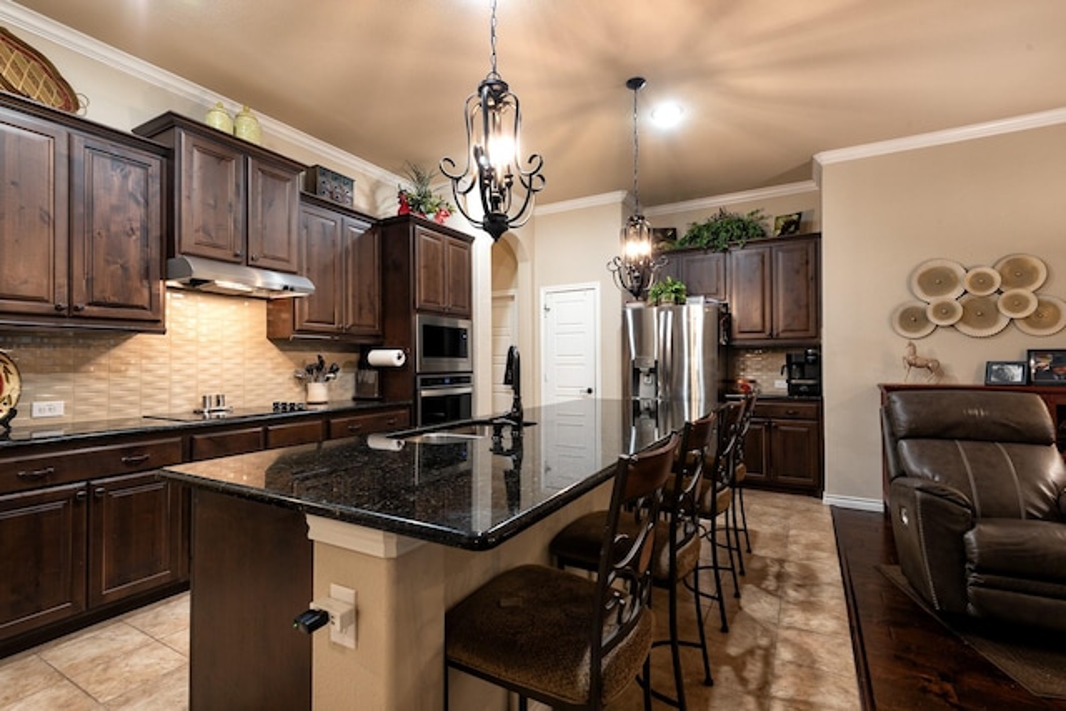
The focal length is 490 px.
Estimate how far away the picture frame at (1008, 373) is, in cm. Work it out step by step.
Opposite edges: (984, 373), (1028, 373)
Actual size: about 33.1 cm
Size in the image = 1028 - 984 = 44 px
Distance from the camera = focal length * actual size / size in the image = 490 * 33.1 / 44 = 368.6 cm
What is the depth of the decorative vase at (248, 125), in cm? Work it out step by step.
Opposite edges: (248, 107), (248, 142)
Actual size: about 22.6 cm
Size in the image = 142 - 107 = 35 px
Distance from the camera = focal length * actual size / size in the image = 490 * 22.6 / 35 = 316.4 cm
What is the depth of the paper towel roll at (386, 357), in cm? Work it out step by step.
Opposite edges: (365, 357), (406, 357)
Actual size: about 33.4 cm
Size in the image = 406 - 365 = 41 px
Distance from the camera = focal length * actual size / size in the image = 490 * 33.4 / 41 = 399.2 cm
